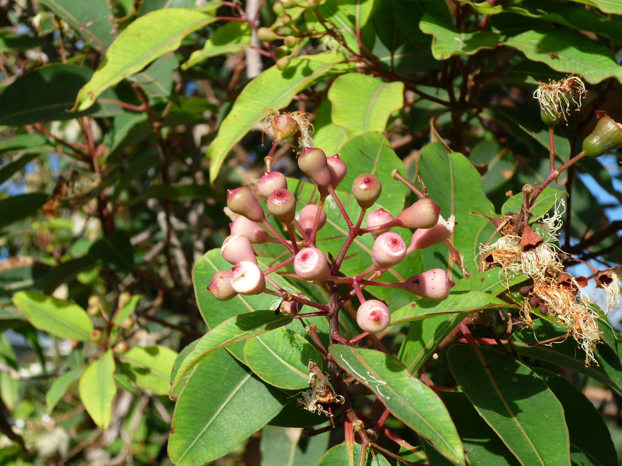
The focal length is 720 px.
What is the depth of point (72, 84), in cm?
42.6
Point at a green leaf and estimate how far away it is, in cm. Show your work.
Position in the image: (269, 99)
Edge pixels: (211, 147), (333, 51)
Apparent size = sqrt((333 - 211)^2 + (147 - 51)^2) = 155 px
Real size: about 7.6 cm
Distance = focal length * real size / apparent size = 720 * 7.6 / 155 = 35.3 cm
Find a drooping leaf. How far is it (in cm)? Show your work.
Position in the image: (141, 48)
Edge pixels: (73, 108), (196, 10)
Apparent size = sqrt((196 - 73)^2 + (108 - 10)^2) = 157 px
Real size: about 8.1 cm
Distance = focal length * real size / apparent size = 720 * 8.1 / 157 = 37.1 cm
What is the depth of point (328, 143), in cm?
35.3
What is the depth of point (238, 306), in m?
0.315
